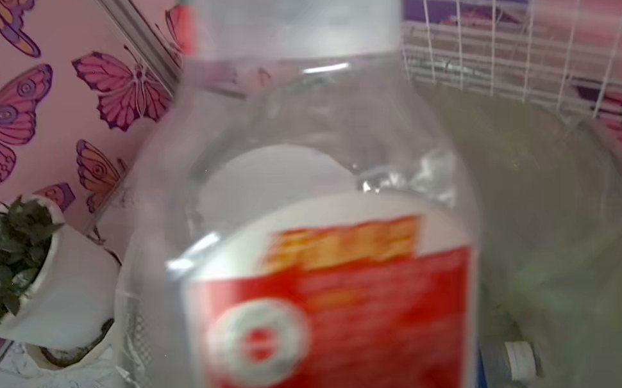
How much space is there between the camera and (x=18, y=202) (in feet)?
1.717

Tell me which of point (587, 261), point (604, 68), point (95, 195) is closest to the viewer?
point (604, 68)

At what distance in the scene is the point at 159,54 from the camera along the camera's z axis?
0.757 meters

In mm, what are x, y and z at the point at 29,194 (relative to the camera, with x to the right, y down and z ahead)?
(-430, 1, 668)

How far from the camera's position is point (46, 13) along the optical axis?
0.620 meters

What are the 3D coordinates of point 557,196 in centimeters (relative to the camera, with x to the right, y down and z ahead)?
(13.5, 0.1, 23.5)

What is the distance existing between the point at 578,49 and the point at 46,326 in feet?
1.859

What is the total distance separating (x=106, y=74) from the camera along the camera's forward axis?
2.346ft

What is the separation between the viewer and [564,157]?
8.52 inches

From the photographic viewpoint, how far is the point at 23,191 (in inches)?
25.99

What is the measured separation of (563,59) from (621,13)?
26mm

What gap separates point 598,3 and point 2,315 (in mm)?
556

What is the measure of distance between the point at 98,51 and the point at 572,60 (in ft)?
2.308

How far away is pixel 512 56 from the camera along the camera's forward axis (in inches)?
7.67

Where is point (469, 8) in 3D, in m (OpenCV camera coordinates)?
(0.072, -0.079, 0.196)

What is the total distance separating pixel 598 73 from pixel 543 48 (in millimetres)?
23

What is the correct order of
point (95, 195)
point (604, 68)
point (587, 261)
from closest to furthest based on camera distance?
point (604, 68)
point (587, 261)
point (95, 195)

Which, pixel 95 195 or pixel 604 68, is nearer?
pixel 604 68

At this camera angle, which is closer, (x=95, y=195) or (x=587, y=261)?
(x=587, y=261)

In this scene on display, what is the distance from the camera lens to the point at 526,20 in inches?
6.91

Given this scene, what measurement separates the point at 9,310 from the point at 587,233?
1.640 feet

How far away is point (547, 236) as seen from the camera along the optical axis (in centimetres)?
26.0
